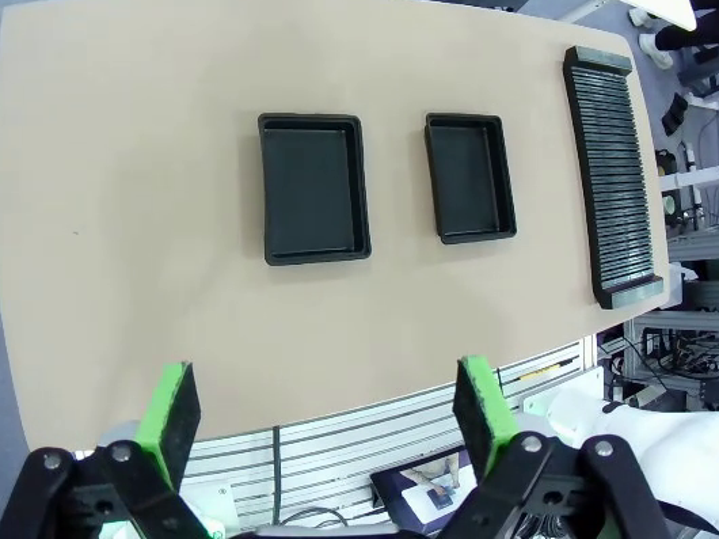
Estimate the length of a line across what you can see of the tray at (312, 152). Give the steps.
True size: about 13.0 cm
Edges: (264, 190), (363, 186)
Size in pixels = sqrt((363 - 264)^2 + (190 - 186)^2) = 99 px
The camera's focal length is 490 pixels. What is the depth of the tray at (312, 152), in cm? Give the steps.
Depth = focal length * true size / size in pixels = 490 * 13.0 / 99 = 64.3 cm
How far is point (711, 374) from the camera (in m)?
1.419
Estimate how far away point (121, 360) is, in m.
0.549
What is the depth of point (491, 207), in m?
0.732
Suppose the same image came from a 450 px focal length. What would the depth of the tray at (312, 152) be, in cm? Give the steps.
Depth = focal length * true size / size in pixels = 450 * 13.0 / 99 = 59.1 cm
